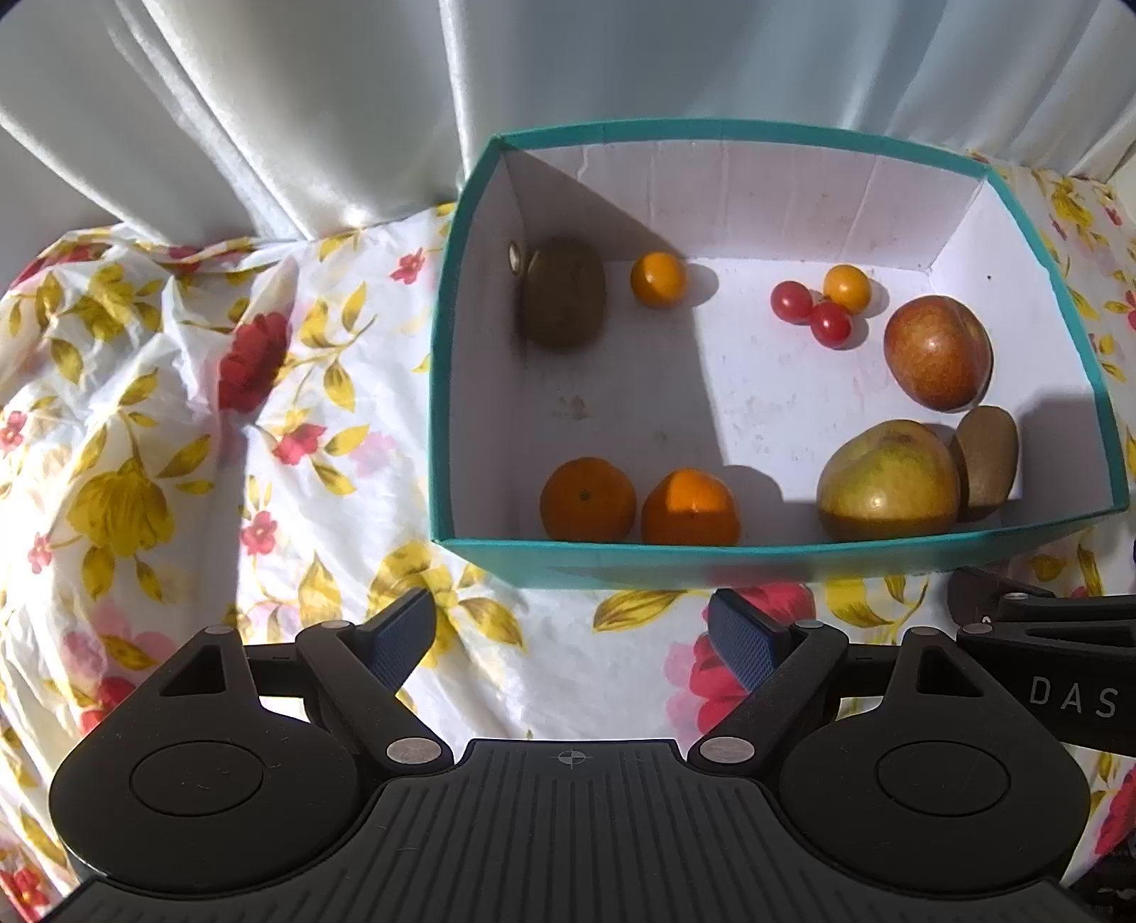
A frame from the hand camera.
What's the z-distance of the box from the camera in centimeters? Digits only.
28.0
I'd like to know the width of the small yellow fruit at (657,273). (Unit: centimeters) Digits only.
3.2
